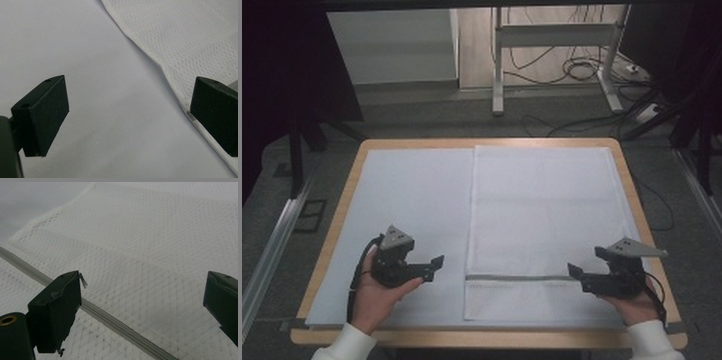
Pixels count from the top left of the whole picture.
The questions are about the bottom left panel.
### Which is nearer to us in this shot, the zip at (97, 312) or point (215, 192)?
the zip at (97, 312)

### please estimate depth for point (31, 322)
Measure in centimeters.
6.9 cm

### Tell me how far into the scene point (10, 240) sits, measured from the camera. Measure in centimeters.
26.5 cm

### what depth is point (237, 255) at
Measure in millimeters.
175 mm

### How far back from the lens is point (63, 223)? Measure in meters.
0.270 m

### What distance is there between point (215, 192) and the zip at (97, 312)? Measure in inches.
10.3 in

